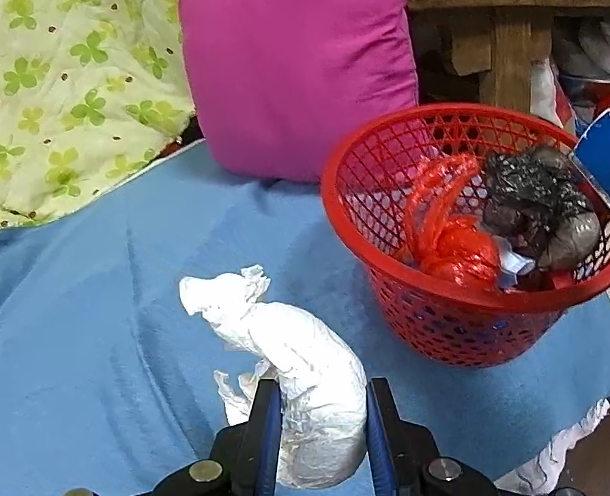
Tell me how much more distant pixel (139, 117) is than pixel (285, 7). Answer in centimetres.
52.6
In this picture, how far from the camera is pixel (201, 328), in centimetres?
40.8
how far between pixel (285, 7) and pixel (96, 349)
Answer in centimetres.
43.5
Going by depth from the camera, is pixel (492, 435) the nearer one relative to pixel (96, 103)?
yes
